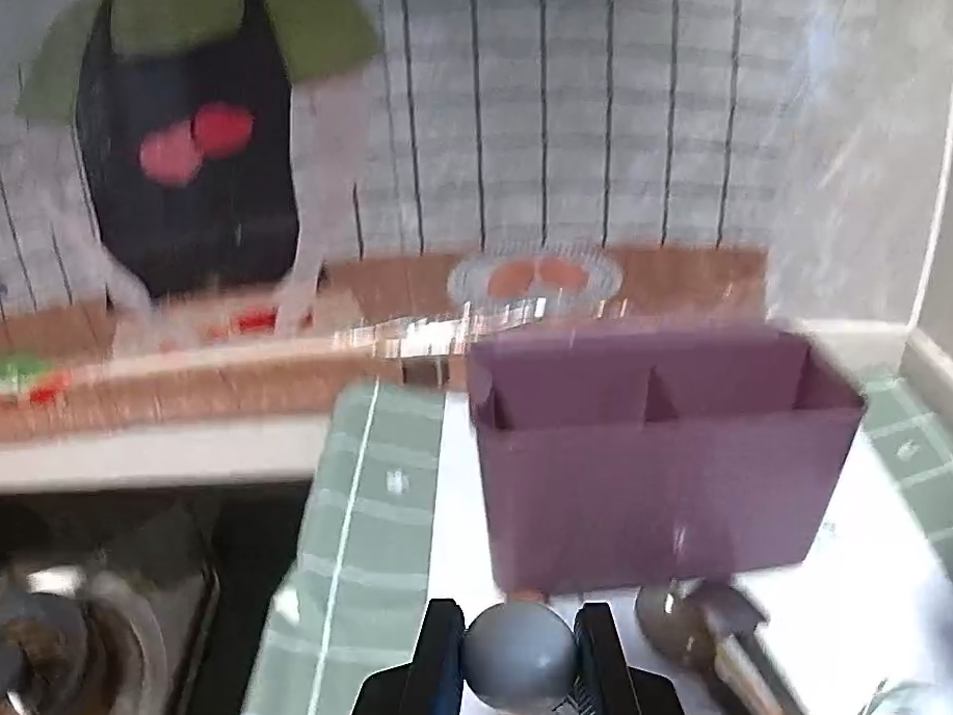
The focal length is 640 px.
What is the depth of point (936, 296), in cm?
41.5
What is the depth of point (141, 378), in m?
0.44
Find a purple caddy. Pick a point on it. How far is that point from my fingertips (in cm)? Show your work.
Where the fingertips would meet: pixel (514, 616), depth ~ 13.1 cm
Purple caddy: pixel (669, 466), depth ~ 27.6 cm
Ahead = object depth - fingertip depth = 27.6 - 13.1 = 14.5 cm
Right of the fingertips ~ 6.8 cm
Down from the fingertips ~ -2.8 cm
Total distance = sqrt(ahead**2 + right**2 + down**2) = sqrt(14.5**2 + 6.8**2 + (-2.8)**2) = 16.3 cm
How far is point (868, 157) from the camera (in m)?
0.37
